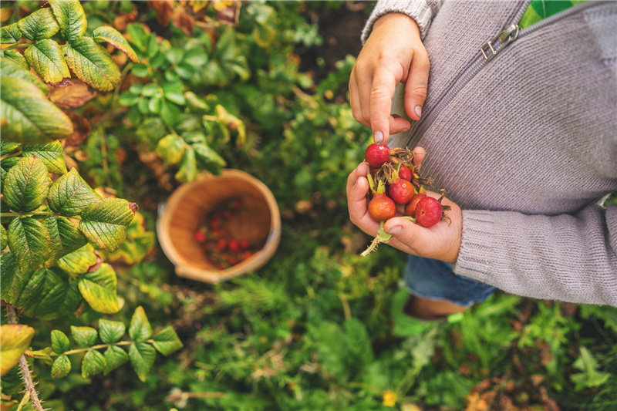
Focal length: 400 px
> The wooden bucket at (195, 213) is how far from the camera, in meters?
0.810 m
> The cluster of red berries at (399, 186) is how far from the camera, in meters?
0.364 m
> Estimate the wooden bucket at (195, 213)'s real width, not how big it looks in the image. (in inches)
9.2 in
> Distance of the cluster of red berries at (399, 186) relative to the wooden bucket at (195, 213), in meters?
0.545 m
